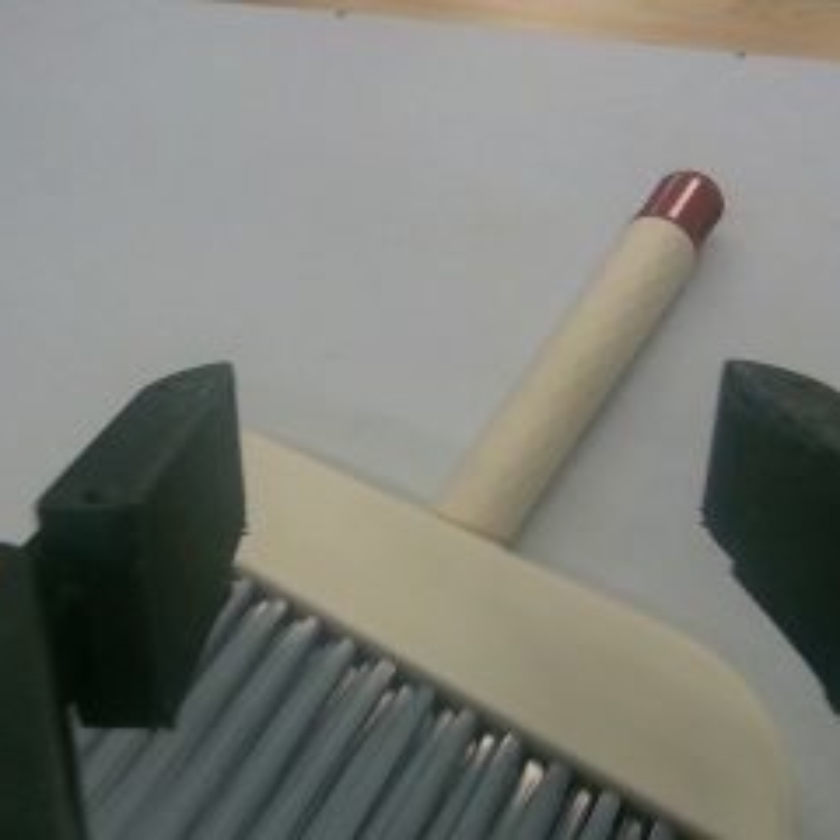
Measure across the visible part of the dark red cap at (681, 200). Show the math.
True size ≈ 1.9 cm
Opposite edges: (660, 189), (715, 219)
Apparent size = √((715 - 660)² + (219 - 189)²) = 63 px
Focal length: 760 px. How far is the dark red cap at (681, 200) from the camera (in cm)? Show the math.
Depth = focal length × true size / apparent size = 760 × 1.9 / 63 = 22.9 cm
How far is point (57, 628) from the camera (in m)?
0.069
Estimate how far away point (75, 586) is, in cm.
7.0
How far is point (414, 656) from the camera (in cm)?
16.6
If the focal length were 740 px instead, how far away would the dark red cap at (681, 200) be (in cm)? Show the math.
Depth = focal length × true size / apparent size = 740 × 1.9 / 63 = 22.3 cm
